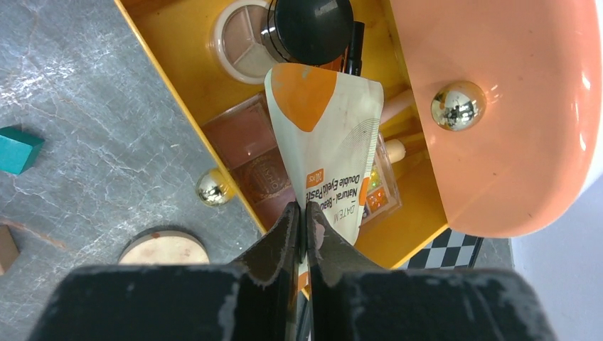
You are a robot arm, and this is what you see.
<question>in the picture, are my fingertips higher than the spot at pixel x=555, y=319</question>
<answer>Yes.</answer>
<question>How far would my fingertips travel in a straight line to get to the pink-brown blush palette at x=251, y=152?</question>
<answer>73mm.</answer>
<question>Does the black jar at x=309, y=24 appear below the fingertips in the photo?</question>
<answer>No.</answer>
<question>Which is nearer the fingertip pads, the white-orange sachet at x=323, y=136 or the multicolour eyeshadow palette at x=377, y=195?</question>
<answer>The white-orange sachet.</answer>
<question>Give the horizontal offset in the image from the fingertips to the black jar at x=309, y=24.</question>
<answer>4mm to the right.</answer>
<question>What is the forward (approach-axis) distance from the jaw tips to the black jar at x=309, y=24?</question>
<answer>84mm.</answer>
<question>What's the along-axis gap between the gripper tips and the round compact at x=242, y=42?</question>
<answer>97mm.</answer>
